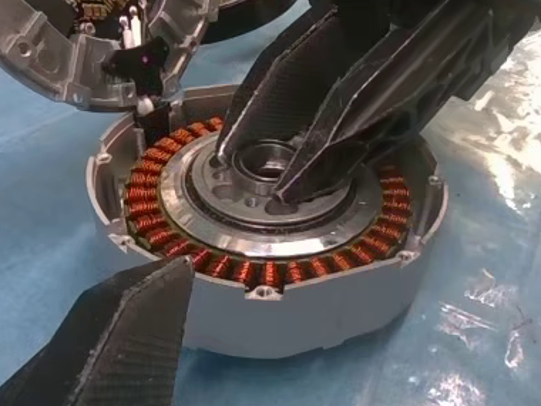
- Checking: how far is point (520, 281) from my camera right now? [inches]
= 6.8
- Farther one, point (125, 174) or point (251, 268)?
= point (125, 174)
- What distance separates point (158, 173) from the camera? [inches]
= 6.1
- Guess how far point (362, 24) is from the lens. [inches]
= 6.4
